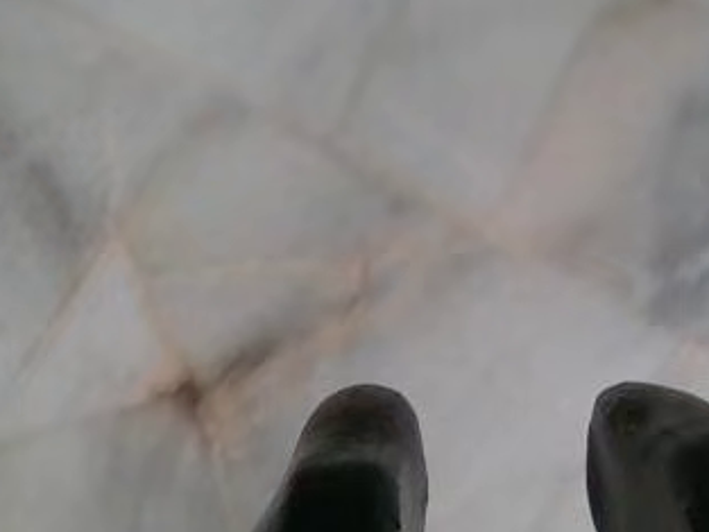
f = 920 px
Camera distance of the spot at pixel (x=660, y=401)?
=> 0.09 metres.
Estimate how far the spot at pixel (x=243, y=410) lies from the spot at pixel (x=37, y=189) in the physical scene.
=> About 0.26 metres, straight-line.
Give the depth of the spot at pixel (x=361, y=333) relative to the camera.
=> Roughly 0.69 metres.
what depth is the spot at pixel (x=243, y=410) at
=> 0.68 metres.
